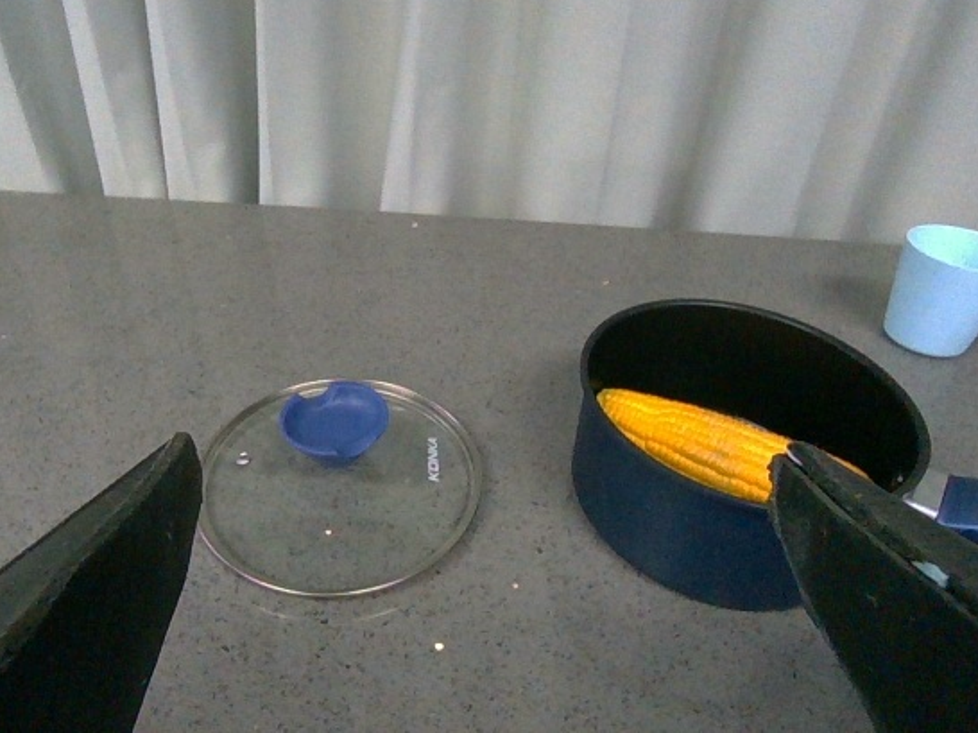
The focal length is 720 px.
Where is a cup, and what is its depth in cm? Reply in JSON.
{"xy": [939, 298], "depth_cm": 51.5}
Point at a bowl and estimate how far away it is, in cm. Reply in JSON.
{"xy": [751, 364], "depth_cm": 44.1}
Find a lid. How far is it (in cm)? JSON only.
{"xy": [305, 526], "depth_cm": 39.1}
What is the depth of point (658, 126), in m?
0.66
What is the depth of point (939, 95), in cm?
63.2
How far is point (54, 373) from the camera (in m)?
0.51
